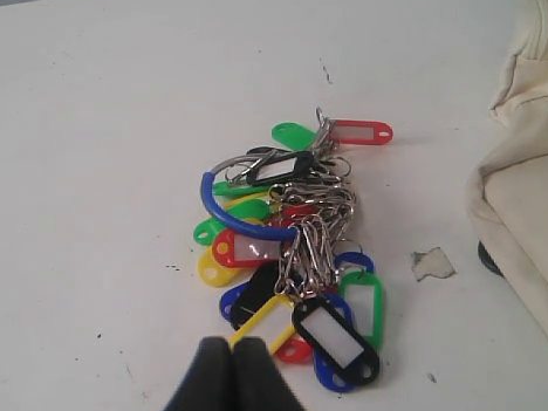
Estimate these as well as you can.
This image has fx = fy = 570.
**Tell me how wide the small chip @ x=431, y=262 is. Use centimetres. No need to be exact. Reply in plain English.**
The width across the small chip @ x=431, y=262 works out to 2 centimetres.

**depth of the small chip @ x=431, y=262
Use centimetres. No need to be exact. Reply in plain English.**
The small chip @ x=431, y=262 lies at roughly 31 centimetres from the camera.

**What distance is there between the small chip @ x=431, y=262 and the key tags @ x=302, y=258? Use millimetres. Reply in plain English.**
Measured point to point, the small chip @ x=431, y=262 and the key tags @ x=302, y=258 are 70 millimetres apart.

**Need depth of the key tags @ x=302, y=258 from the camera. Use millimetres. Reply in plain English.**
The z-distance from the camera to the key tags @ x=302, y=258 is 300 millimetres.

